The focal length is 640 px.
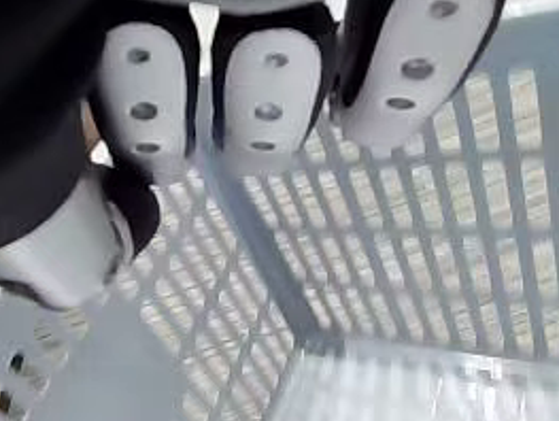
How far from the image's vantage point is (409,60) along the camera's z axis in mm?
94

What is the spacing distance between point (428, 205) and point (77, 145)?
0.794ft

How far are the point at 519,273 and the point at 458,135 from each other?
0.081 metres

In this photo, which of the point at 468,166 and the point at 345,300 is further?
the point at 345,300

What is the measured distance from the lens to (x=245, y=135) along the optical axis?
4.06 inches

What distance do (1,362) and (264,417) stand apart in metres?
0.194

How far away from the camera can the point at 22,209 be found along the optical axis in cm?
7.4

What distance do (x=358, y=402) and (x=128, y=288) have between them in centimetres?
16.3

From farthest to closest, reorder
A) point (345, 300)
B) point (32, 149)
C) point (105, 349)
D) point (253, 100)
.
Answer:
point (345, 300)
point (105, 349)
point (253, 100)
point (32, 149)

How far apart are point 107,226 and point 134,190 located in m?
0.011

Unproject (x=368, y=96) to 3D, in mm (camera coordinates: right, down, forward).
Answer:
(13, -17, 101)

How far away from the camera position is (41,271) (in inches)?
3.59

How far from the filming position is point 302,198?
0.326m

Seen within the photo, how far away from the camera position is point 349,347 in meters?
0.389

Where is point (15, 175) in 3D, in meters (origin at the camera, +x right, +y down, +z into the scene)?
(-0.029, -0.004, 0.067)

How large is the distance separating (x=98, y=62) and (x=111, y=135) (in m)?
0.023

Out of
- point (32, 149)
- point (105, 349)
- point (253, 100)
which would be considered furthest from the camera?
point (105, 349)

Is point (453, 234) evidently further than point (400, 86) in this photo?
Yes

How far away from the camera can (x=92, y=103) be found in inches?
3.62

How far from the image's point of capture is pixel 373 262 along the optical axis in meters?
0.342

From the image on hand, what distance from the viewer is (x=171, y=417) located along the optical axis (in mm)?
292

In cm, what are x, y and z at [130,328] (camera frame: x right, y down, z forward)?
(-6.2, 4.9, 26.2)

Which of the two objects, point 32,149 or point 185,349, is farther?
point 185,349
